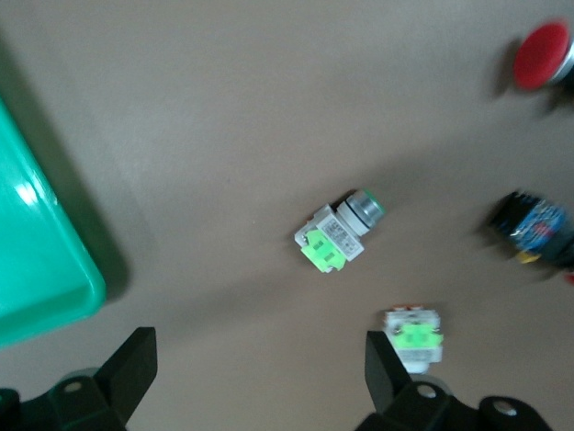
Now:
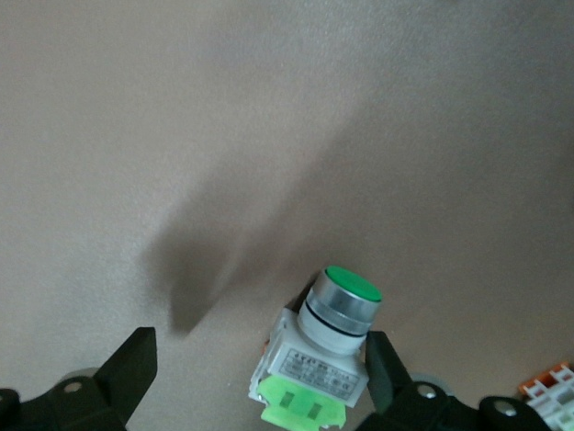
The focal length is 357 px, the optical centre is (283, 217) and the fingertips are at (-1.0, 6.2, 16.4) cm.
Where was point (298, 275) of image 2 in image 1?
[342, 191]
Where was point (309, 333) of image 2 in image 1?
[343, 216]
